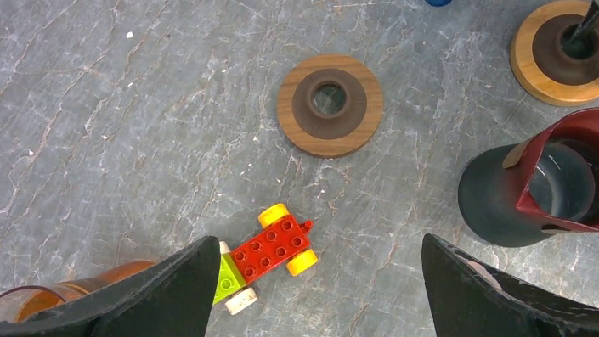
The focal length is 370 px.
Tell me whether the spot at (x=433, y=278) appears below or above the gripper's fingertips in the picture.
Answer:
below
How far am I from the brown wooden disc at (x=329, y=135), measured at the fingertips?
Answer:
20.4 cm
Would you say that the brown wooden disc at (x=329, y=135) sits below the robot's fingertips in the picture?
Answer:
no
